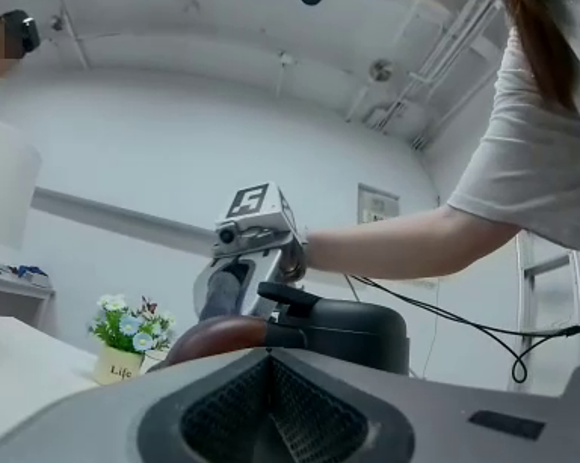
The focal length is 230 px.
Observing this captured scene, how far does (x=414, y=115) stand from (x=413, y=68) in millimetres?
551

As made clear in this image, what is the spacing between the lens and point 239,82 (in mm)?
2138

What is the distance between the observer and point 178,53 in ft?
5.97

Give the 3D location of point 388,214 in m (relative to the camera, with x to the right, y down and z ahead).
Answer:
(0.928, -0.157, 2.075)

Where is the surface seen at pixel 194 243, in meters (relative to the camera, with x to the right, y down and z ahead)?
(-0.713, 0.089, 1.602)

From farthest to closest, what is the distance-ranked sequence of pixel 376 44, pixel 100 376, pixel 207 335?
pixel 376 44, pixel 100 376, pixel 207 335

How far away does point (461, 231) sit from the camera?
25.3cm

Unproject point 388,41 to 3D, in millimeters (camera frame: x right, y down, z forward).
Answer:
(918, -1695, 1641)

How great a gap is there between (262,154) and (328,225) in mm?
825

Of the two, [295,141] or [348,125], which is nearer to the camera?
[295,141]

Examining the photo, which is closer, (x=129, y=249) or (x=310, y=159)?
(x=129, y=249)

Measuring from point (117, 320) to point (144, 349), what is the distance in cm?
8.3

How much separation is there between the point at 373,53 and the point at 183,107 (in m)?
1.84

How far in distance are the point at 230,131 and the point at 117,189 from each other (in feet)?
3.51

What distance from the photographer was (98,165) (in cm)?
146.7

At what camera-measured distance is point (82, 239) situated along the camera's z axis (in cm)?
134.7

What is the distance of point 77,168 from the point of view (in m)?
1.41

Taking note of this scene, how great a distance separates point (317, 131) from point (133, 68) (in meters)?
2.17

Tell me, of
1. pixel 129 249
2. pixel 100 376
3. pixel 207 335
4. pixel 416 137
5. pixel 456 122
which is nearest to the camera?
pixel 207 335

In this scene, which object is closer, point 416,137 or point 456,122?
point 456,122

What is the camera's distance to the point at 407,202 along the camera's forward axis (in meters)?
2.19

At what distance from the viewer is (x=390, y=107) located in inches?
86.81

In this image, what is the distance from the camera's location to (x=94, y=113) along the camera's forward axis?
5.209 feet
